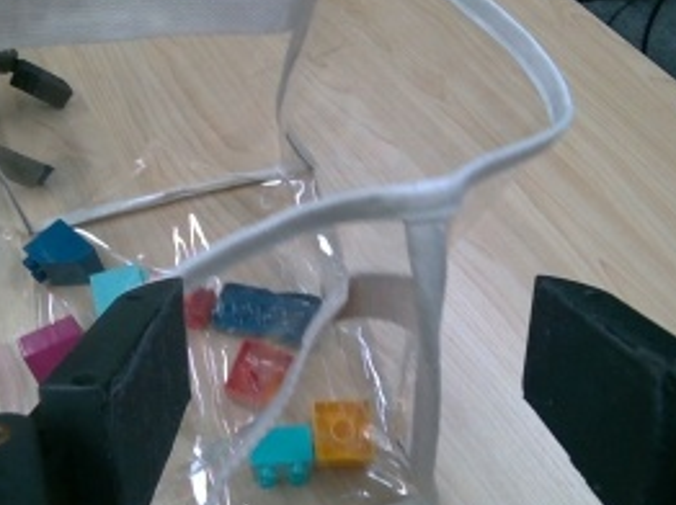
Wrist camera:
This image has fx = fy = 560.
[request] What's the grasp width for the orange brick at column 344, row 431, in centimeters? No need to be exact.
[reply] around 3cm
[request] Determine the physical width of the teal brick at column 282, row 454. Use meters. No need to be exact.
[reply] around 0.03m
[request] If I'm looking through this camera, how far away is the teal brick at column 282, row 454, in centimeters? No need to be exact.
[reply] around 28cm
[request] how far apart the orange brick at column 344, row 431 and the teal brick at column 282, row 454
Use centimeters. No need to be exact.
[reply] around 4cm
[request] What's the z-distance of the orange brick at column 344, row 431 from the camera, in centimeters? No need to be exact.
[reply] around 30cm
